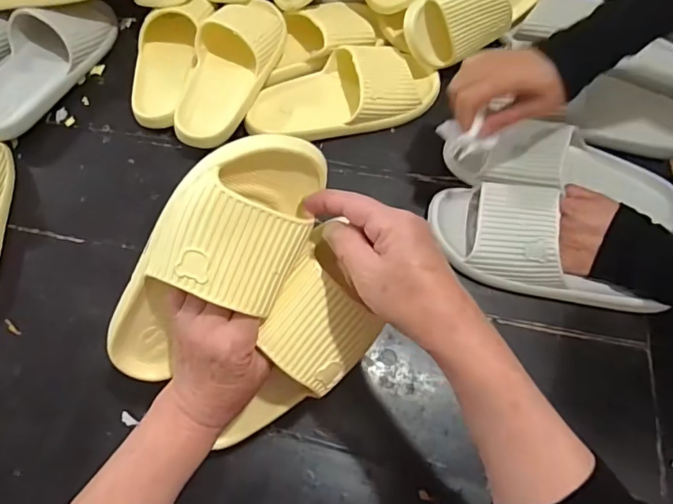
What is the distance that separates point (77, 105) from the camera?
0.62 metres

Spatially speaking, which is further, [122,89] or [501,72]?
[122,89]

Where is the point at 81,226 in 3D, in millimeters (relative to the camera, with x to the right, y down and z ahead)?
(-305, -31, 553)

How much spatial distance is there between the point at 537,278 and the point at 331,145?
0.930 ft

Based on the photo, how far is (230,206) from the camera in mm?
319

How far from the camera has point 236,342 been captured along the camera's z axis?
341 mm

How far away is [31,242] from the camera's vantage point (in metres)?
0.54

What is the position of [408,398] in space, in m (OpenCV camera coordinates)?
(0.068, 0.142, 0.518)

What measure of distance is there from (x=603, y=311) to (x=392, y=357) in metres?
0.24

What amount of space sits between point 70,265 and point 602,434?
58.5 cm

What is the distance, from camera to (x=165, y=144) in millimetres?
596

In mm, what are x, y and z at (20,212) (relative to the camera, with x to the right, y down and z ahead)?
(-385, -47, 554)

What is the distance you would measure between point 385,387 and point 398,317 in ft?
0.79

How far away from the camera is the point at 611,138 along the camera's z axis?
638 millimetres

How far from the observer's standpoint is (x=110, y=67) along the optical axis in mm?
643

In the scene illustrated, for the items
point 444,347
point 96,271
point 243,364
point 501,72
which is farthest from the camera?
point 96,271

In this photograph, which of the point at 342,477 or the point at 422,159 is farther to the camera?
the point at 422,159

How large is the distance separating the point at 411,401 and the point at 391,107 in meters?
0.34

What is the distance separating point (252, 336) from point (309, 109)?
0.36 m

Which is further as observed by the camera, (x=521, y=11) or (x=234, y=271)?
(x=521, y=11)

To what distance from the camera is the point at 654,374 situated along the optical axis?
55.6cm

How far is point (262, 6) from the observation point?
2.049 feet

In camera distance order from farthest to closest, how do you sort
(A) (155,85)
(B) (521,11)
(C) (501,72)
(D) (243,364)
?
(B) (521,11) > (A) (155,85) > (C) (501,72) > (D) (243,364)
